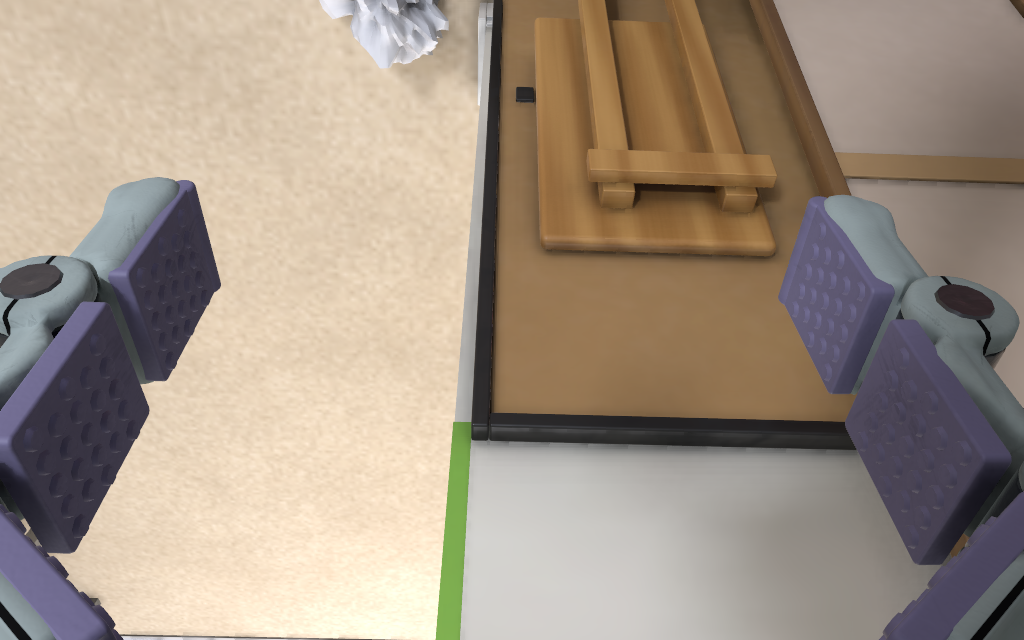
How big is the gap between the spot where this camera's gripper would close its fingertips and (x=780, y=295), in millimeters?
54

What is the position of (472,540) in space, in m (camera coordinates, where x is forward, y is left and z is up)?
(0.449, 0.023, -0.131)

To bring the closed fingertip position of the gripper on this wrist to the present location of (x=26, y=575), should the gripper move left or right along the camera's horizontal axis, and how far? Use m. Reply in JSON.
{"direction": "left", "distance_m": 0.044}

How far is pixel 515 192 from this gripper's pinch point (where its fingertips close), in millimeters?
573

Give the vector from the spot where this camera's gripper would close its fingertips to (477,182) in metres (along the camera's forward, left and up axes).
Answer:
(0.643, 0.034, 0.127)

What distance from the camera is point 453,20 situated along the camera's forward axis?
122.9cm

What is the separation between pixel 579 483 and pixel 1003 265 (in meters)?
0.355

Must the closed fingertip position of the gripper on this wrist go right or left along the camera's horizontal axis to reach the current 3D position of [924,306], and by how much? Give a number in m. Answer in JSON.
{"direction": "right", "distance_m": 0.060}

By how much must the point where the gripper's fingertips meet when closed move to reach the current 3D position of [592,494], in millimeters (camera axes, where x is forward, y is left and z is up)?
(339, -52, -125)

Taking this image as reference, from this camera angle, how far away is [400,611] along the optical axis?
2.368 metres

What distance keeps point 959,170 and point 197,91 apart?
1169 millimetres

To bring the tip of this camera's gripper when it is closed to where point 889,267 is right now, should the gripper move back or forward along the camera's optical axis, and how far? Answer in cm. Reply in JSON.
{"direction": "back", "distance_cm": 2.4}

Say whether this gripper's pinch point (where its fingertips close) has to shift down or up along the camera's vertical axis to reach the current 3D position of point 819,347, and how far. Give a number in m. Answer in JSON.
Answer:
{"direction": "down", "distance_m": 0.020}

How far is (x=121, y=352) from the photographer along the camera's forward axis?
108 millimetres

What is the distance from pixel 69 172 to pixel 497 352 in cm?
120.9

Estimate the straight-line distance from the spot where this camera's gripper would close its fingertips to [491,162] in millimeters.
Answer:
601

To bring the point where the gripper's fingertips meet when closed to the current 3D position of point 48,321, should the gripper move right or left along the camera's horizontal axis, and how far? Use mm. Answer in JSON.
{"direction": "left", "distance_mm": 60}

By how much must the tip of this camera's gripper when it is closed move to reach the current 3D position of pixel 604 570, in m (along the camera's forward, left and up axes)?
(0.298, -0.055, -0.159)

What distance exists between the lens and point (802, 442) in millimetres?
508

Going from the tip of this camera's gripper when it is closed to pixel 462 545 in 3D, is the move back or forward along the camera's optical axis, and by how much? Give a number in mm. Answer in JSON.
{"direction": "forward", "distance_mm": 306}
